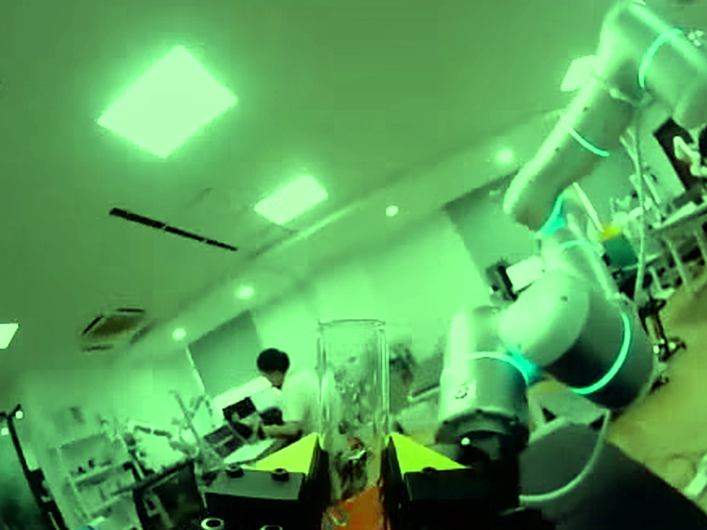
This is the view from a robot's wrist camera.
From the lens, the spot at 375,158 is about 326 centimetres away.
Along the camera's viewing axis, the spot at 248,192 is 278 centimetres out.
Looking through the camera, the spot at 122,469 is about 321 centimetres away.
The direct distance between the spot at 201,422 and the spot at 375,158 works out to 324 centimetres.
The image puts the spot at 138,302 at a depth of 339 centimetres.
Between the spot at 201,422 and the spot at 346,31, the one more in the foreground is the spot at 346,31.
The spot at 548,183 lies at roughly 55 centimetres from the camera.
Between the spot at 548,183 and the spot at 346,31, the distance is 170 centimetres.
